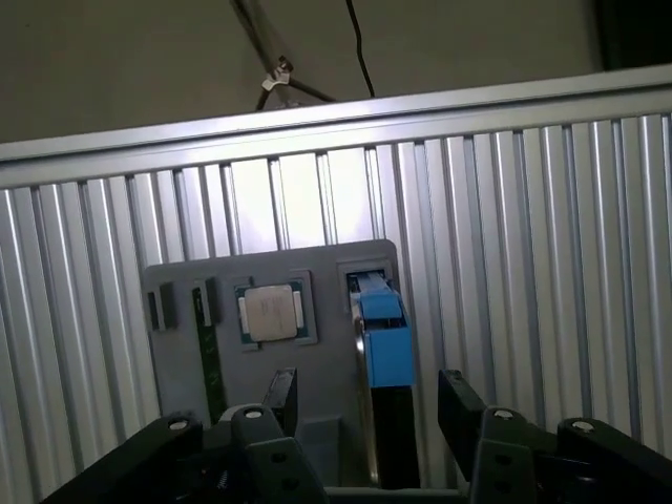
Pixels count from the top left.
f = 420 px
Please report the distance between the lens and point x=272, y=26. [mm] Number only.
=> 1027
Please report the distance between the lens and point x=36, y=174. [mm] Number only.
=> 325
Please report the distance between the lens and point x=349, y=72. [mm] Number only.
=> 1032
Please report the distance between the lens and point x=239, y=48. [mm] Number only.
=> 1034
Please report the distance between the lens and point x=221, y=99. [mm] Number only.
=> 1041
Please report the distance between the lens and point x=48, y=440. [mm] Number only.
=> 342
